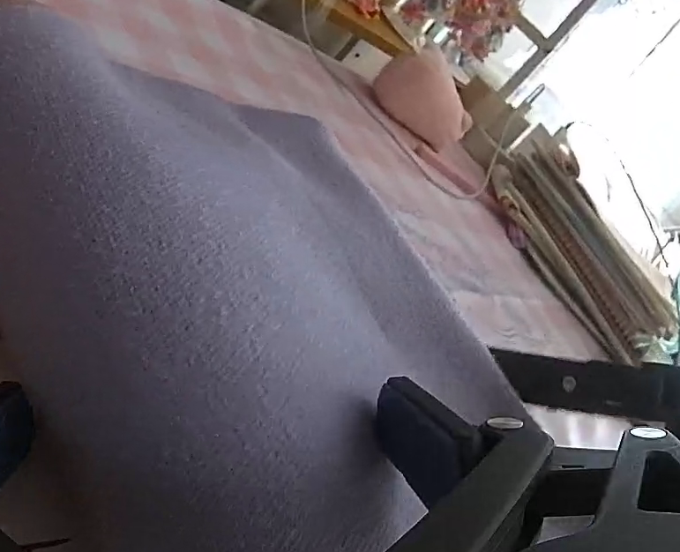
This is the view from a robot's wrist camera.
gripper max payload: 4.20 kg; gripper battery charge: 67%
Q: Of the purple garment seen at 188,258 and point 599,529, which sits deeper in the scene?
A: the purple garment seen at 188,258
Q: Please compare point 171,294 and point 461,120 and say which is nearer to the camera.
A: point 171,294
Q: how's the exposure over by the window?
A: it's blown out and very bright there, while the foreground is much dimmer.
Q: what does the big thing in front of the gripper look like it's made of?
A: it looks like soft, slightly fuzzy woven or knitted cloth.
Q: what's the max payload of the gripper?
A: 4.20 kg
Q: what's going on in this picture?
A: a dark gripper is up close to a piece of purple fabric on a pink and white checked surface, with a stack of books or papers and a pink object near a bright window.
